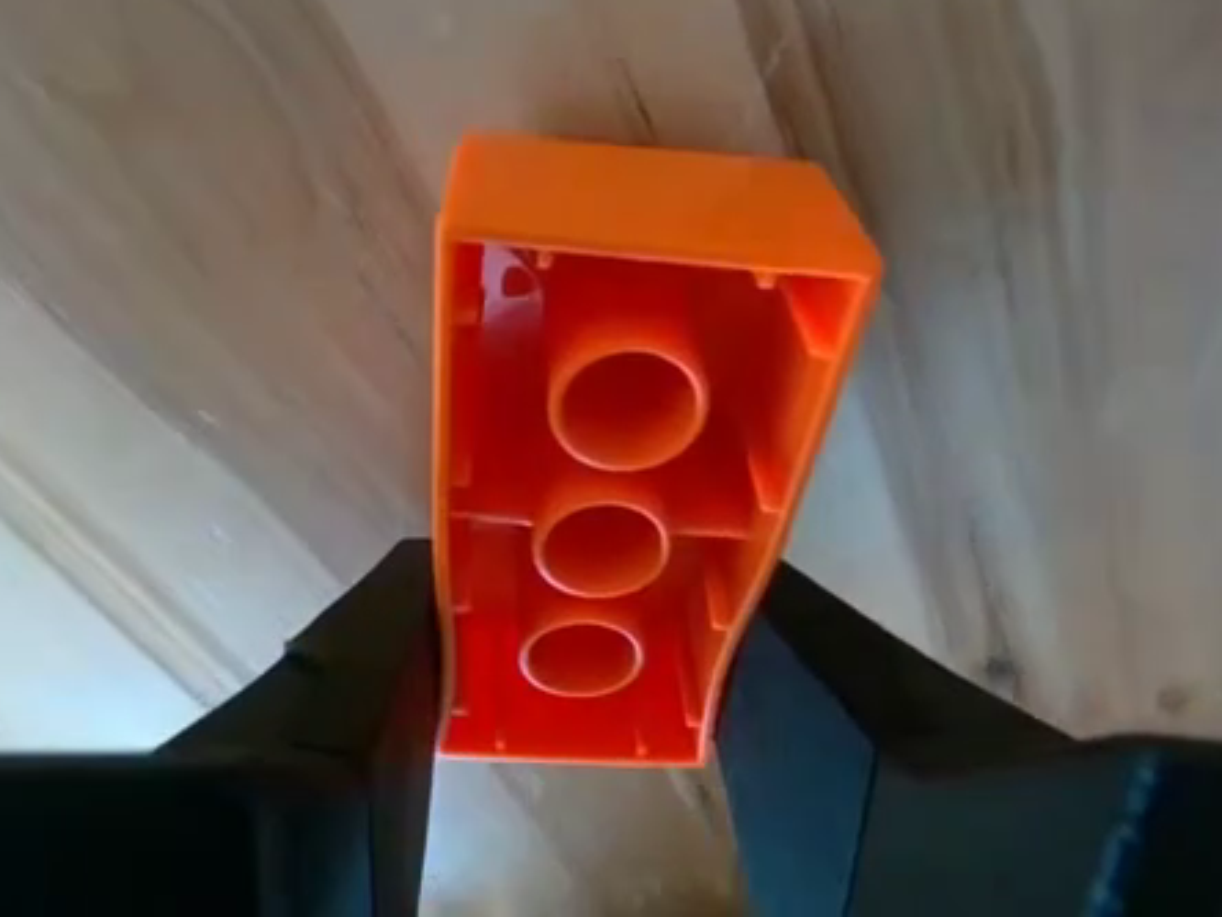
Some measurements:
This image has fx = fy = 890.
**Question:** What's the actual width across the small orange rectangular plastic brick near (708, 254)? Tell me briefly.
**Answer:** 1.2 inches

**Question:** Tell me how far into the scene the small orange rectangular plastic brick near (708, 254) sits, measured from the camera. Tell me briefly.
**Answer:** The depth is 2.6 inches.

